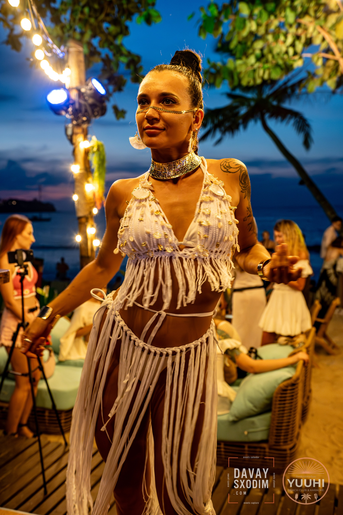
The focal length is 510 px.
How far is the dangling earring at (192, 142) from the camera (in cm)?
132.0
